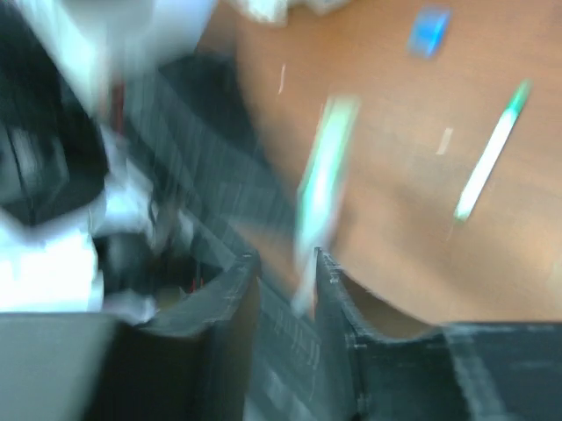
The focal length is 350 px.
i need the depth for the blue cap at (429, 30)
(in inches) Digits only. 14.2
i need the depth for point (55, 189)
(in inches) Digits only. 8.8
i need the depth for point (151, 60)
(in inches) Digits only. 5.3
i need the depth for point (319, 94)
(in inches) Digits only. 16.6
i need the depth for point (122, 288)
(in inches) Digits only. 14.5
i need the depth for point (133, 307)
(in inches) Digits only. 15.6
